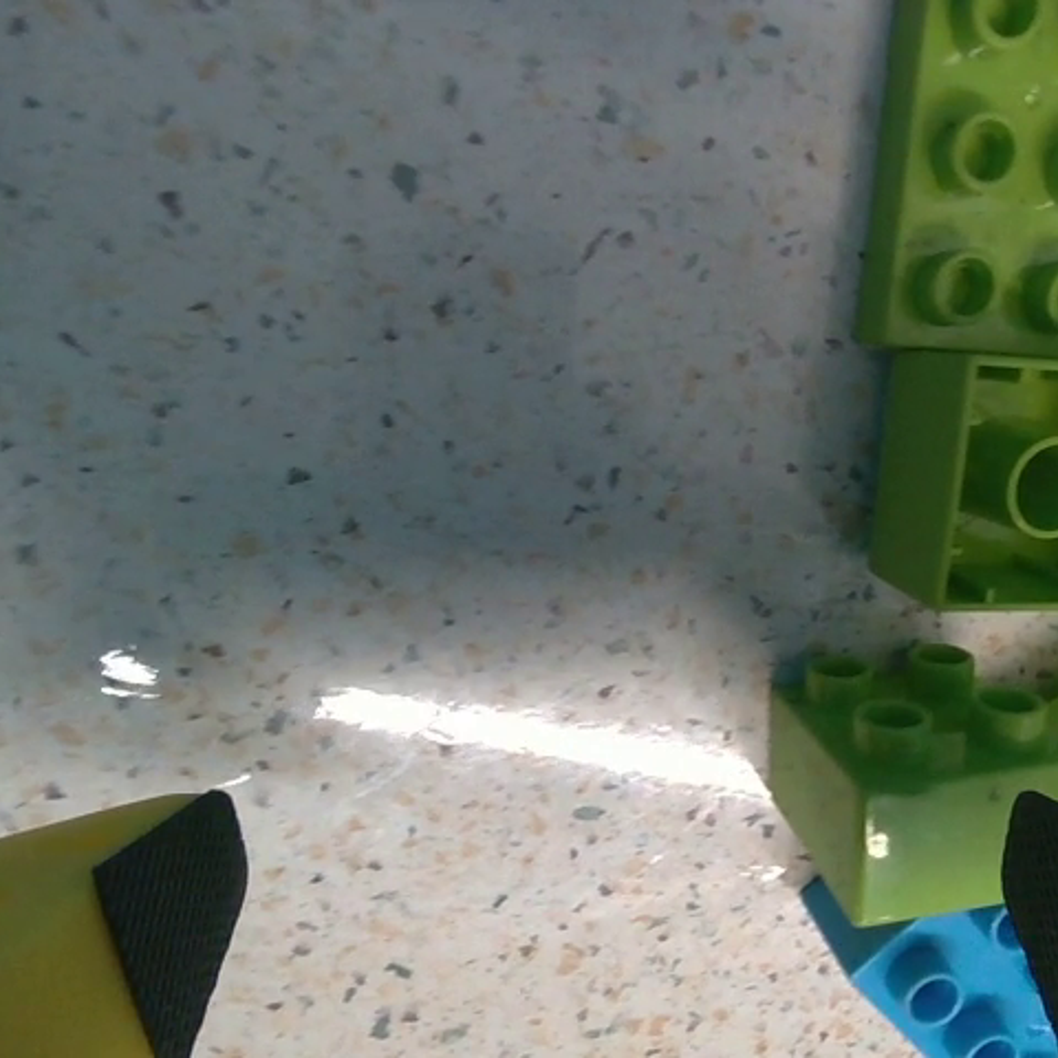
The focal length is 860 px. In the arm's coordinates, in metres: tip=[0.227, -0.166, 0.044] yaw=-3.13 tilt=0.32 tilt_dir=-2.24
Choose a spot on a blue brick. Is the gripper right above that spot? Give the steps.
Blue brick: pixel (935, 990)
Going straight down, the gripper lands at: (577, 709)
Error right in the image ~ 0.051 m
Error up in the image ~ -0.041 m
Image right, in the arm's axes = (cos(yaw), sin(yaw)) = (cos(-3.13), sin(-3.13)) = (-1.000, -0.012)
Image up, in the arm's axes = (-sin(yaw), cos(yaw)) = (0.012, -1.000)
Move = error right * image right + error up * image up = 0.051 * (-1.000, -0.012) + (-0.041) * (0.012, -1.000) = (-0.051, 0.040) m
Target = tip + move = (0.227, -0.166) + (-0.051, 0.040) = (0.176, -0.126) m
Length of the move = sqrt((-0.051)**2 + 0.040**2) = 0.065 m
Lined up (within 0.02 m)? 0.065 >= 0.02, so no
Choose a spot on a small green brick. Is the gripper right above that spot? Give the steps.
Small green brick: pixel (900, 794)
Going straight down, the gripper lands at: (577, 709)
Error right in the image ~ 0.034 m
Error up in the image ~ 0.001 m
Image right, in the arm's axes = (cos(yaw), sin(yaw)) = (cos(-3.13), sin(-3.13)) = (-1.000, -0.012)
Image up, in the arm's axes = (-sin(yaw), cos(yaw)) = (0.012, -1.000)
Move = error right * image right + error up * image up = 0.034 * (-1.000, -0.012) + 0.001 * (0.012, -1.000) = (-0.034, -0.001) m
Target = tip + move = (0.227, -0.166) + (-0.034, -0.001) = (0.193, -0.167) m
Length of the move = sqrt((-0.034)**2 + (-0.001)**2) = 0.034 m
Lined up (within 0.02 m)? 0.034 >= 0.02, so no
